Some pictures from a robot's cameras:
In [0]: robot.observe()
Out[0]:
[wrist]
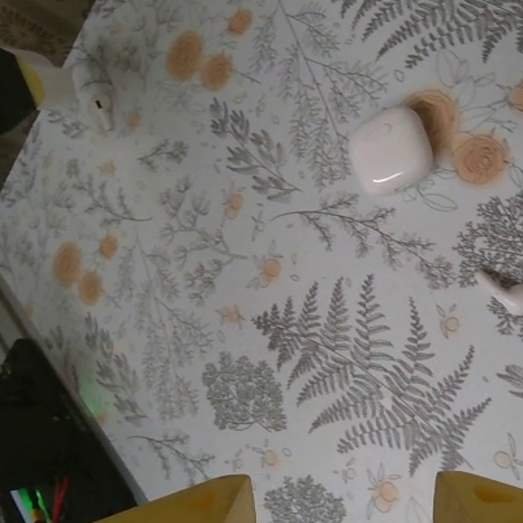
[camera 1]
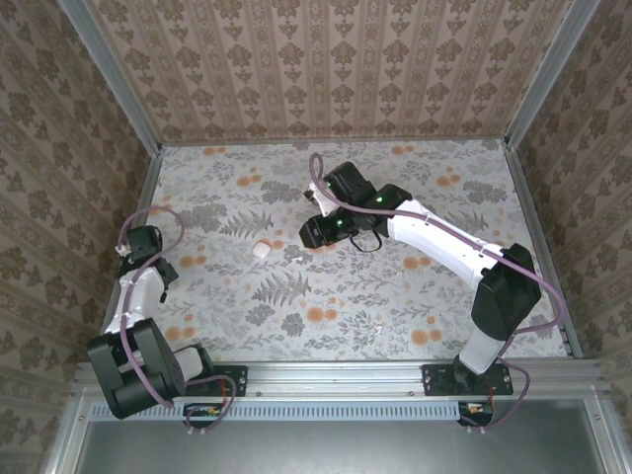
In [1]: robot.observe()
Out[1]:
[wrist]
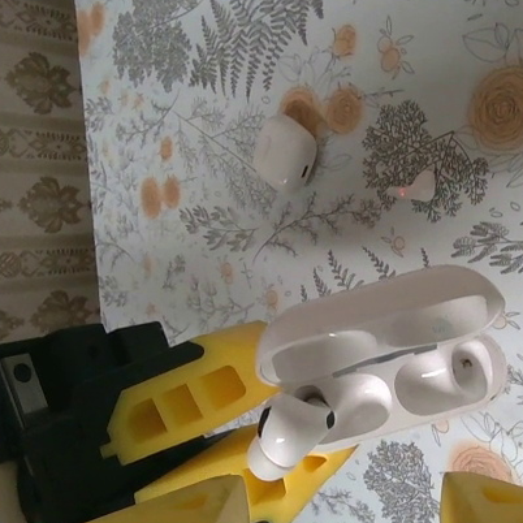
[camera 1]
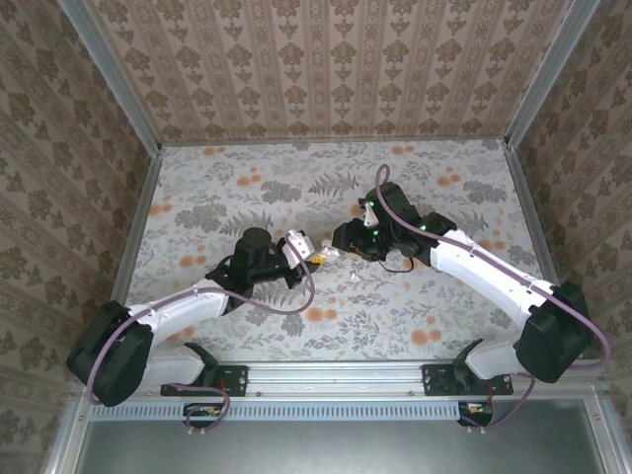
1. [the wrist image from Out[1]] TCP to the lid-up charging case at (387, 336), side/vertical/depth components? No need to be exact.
1 cm to the right; 1 cm up; 3 cm forward
